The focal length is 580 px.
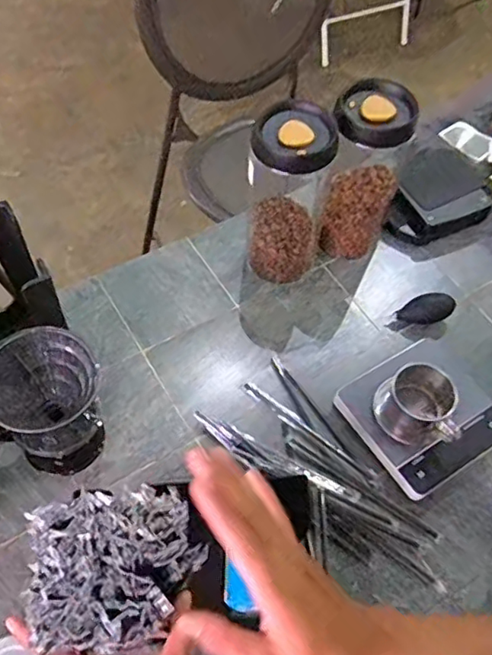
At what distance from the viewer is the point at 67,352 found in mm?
599

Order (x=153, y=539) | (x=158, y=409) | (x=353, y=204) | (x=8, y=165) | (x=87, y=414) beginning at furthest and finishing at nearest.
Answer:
1. (x=8, y=165)
2. (x=353, y=204)
3. (x=158, y=409)
4. (x=87, y=414)
5. (x=153, y=539)

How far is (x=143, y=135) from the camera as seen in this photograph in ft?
8.304

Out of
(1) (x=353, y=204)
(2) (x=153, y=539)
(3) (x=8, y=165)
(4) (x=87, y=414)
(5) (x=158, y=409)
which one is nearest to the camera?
(2) (x=153, y=539)

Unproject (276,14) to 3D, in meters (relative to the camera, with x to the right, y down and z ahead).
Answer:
(0.108, -1.147, 2.213)

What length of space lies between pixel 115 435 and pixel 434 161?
65.6cm

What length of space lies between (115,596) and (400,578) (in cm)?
35.6

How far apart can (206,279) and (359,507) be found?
0.388 m

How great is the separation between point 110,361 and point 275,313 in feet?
0.782

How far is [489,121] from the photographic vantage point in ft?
3.390

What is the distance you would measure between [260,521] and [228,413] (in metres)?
0.336

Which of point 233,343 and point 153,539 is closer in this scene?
point 153,539

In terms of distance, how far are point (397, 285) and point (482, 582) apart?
1.379ft

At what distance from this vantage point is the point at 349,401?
0.714m

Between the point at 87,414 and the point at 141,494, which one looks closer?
the point at 141,494

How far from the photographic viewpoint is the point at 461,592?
0.627m

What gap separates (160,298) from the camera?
2.694 ft

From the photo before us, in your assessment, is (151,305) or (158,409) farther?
(151,305)

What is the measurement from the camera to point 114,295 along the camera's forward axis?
0.823 meters

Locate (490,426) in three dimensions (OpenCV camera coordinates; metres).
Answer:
(0.300, 0.124, 0.709)

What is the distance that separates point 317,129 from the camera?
68.9 cm

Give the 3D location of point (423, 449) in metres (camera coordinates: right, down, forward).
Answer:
(0.210, 0.146, 0.679)

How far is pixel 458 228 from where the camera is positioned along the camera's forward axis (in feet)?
2.986
